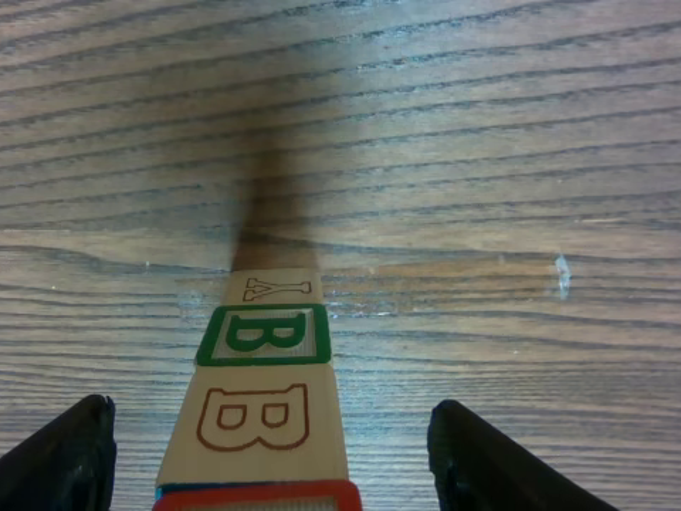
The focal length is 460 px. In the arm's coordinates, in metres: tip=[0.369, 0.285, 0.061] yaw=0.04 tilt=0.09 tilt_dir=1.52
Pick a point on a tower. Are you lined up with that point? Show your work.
Tower: pixel (261, 398)
Where the gripper would land: (283, 293)
Gap right in the picture ≈ -0.005 m
Gap up in the picture ≈ 0.011 m (as if seen from straight overhead; perspective puts the point's pixel below the landing spot)
Picture right, in the arm's axes = (cos(yaw), sin(yaw)) = (cos(0.04), sin(0.04)) = (0.999, 0.040)
Picture up, in the arm's axes = (-sin(yaw), cos(yaw)) = (-0.040, 0.999)
Move = gap right · picture right + gap up · picture up = -0.005 · (0.999, 0.040) + 0.011 · (-0.040, 0.999) = (-0.005, 0.011) m
New position = tip + move = (0.369, 0.285) + (-0.005, 0.011) = (0.364, 0.296) m
Distance to move = √((-0.005)² + 0.011²) = 0.012 m
Lined up (within 0.02 m)? 0.012 < 0.02, so yes
